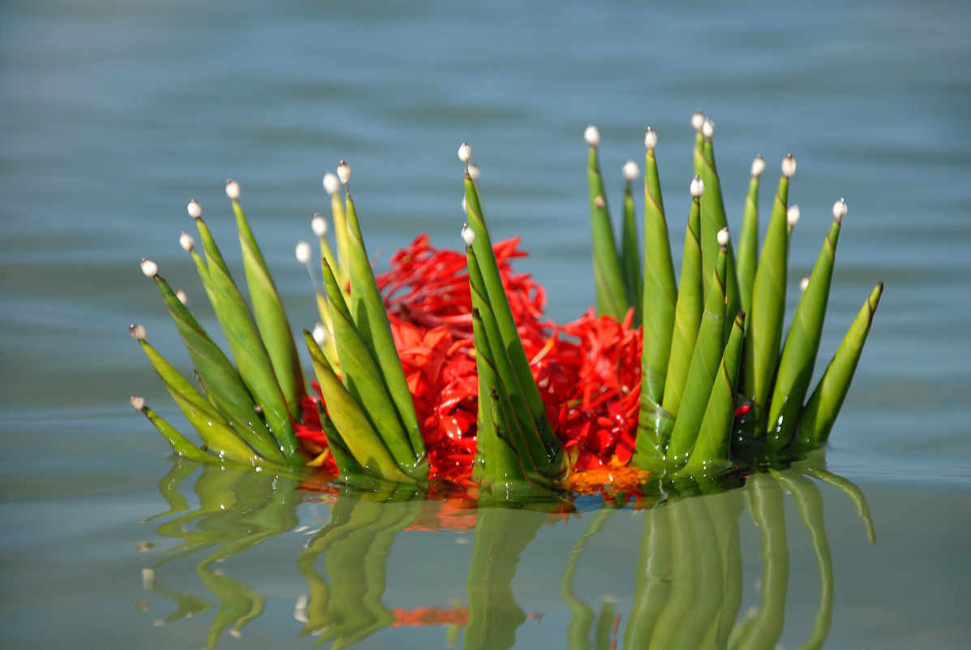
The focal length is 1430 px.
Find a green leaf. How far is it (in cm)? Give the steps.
Location: (506, 315)
Opposite edges: (465, 173), (551, 454)
Size in the image = √((551 - 465)² + (454 - 173)²) = 294 px
True size ≈ 9.7 cm
Depth = focal length × true size / size in the image = 1430 × 9.7 / 294 = 47.2 cm
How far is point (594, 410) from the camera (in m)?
0.524
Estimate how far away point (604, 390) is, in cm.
52.9
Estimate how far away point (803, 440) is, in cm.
53.0
